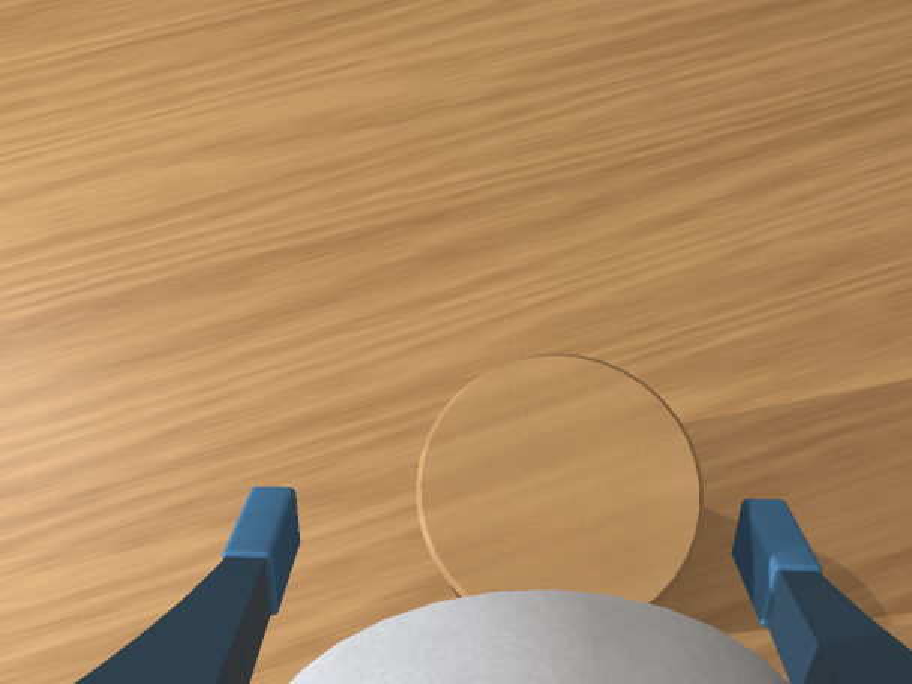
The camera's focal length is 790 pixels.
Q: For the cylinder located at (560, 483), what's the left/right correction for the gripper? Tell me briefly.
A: 0.7 cm right, roughly.
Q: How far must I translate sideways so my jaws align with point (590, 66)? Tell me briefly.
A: 3.1 cm right, approximately.
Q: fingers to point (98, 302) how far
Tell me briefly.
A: Close to 16.6 cm.
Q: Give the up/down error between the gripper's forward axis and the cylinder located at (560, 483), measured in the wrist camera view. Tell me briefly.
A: 1.8 cm up.
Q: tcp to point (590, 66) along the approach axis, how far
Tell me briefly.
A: That'd be 16.7 cm.
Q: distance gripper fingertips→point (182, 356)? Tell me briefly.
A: About 13.2 cm from point (182, 356).
